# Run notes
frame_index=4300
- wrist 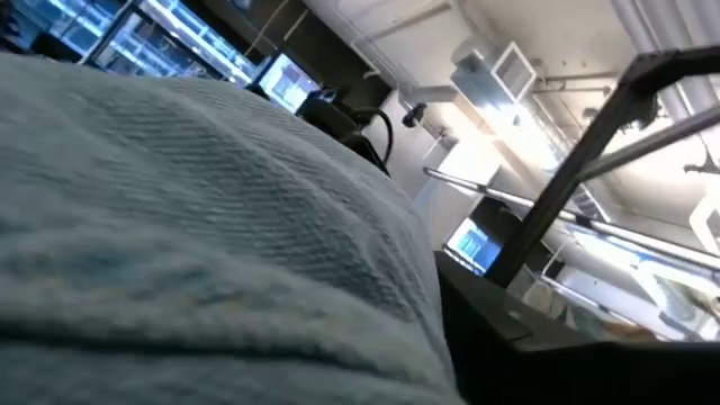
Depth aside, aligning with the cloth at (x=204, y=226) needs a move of 3cm left and 3cm up.
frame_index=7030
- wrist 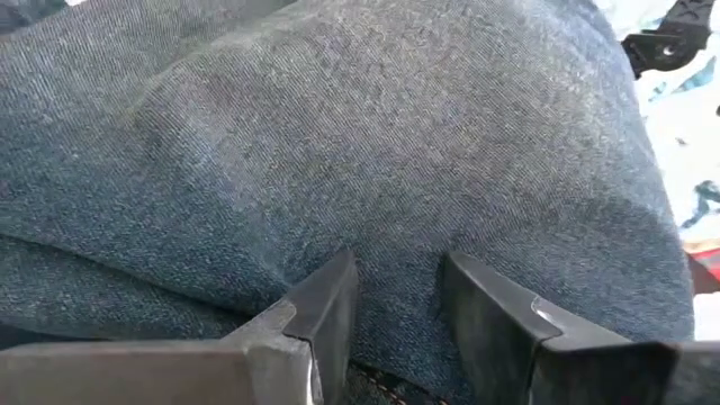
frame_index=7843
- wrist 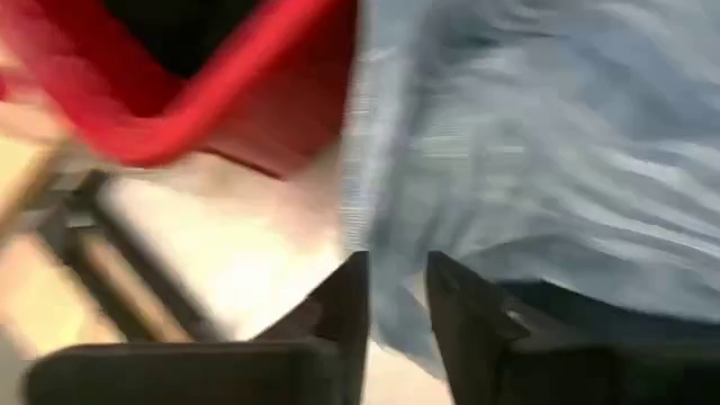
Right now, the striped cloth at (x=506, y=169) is 21cm from the gripper tips.
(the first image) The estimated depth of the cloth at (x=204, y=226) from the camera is 6cm.
